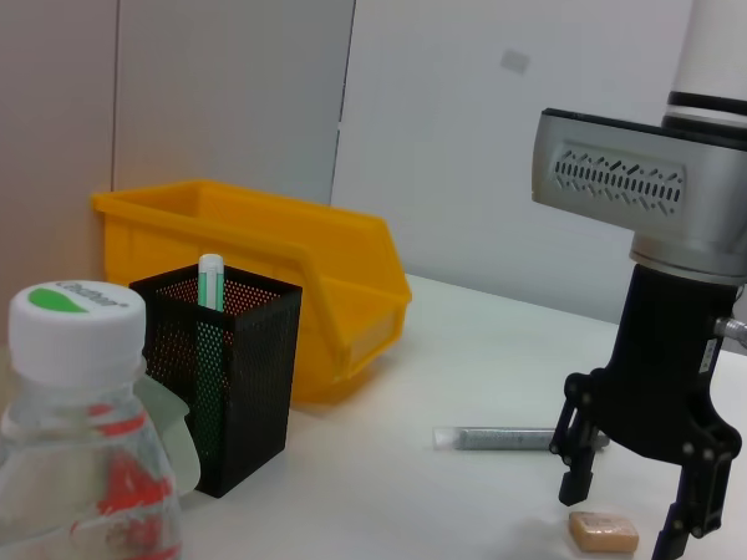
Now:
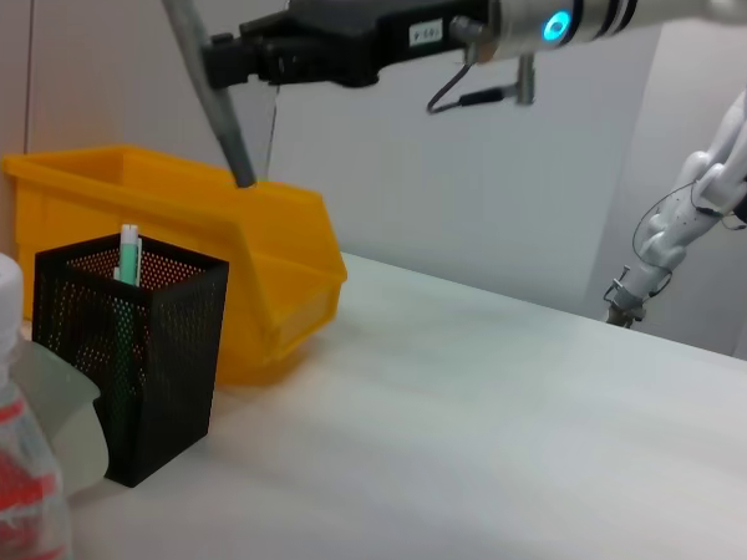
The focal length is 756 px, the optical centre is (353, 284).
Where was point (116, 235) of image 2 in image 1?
[197, 265]
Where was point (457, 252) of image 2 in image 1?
[519, 270]
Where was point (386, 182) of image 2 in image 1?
[446, 204]
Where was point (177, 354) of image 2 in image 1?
[257, 373]
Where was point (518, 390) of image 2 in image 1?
hidden
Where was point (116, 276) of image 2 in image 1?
[200, 303]
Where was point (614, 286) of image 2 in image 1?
hidden
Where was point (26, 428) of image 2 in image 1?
[147, 436]
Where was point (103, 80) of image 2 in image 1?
[180, 120]
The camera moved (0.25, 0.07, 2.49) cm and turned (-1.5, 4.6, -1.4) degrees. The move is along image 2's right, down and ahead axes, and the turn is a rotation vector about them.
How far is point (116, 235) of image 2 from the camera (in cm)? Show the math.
Match in image 1: (197, 265)
Lens distortion: small
Without the rotation = (197, 265) rotated by (1.5, -4.6, 1.4) degrees = (133, 240)
Parallax in x = 133 - 116 = 17 px
Pixels from centre = 133 - 353 = -220 px
Depth = (focal length × move right - pixels from centre × move ahead) / parallax = (756 × 0.25 - (-220) × 2.49) / 17 = (189 - (-547.8)) / 17 = 736.8 / 17 = 43.3 cm
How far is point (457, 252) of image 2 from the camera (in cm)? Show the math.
Match in image 1: (519, 270)
Lens distortion: small
Without the rotation = (519, 270) rotated by (1.5, -4.6, 1.4) degrees = (457, 254)
Parallax in y = 254 - 252 = 2 px, too small to triangulate
Depth ≈ 89.5 cm
